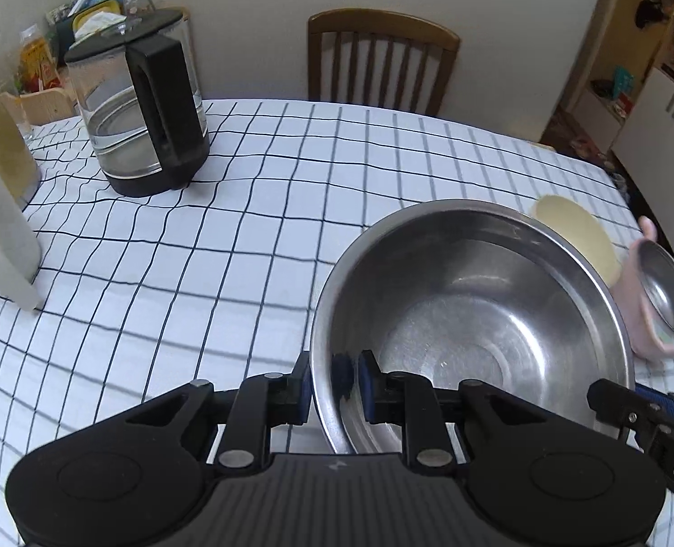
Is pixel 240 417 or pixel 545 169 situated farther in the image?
pixel 545 169

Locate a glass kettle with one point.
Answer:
(141, 118)

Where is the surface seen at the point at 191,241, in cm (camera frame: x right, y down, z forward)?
(-13.3, -2.9, 28.9)

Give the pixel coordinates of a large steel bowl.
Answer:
[471, 321]

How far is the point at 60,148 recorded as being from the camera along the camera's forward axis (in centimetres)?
36.7

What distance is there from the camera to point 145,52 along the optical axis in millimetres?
179

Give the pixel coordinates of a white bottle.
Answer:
(2, 244)

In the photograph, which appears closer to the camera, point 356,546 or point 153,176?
point 356,546

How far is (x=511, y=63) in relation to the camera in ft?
2.74

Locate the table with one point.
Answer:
(232,258)

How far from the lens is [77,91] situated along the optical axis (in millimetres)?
218

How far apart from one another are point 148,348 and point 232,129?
0.947 ft

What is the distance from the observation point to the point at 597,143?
1873 mm

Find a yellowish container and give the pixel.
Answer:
[2,141]

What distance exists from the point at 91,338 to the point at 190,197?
17.1cm

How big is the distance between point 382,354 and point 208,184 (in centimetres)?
26.2

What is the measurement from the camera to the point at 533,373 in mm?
176

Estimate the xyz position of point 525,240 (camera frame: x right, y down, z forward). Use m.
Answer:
(0.118, -0.021, 0.187)

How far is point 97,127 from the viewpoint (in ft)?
0.83

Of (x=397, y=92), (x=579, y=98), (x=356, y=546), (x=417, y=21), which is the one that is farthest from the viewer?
(x=579, y=98)

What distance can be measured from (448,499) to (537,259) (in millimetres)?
184

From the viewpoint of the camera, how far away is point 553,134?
198.1 cm
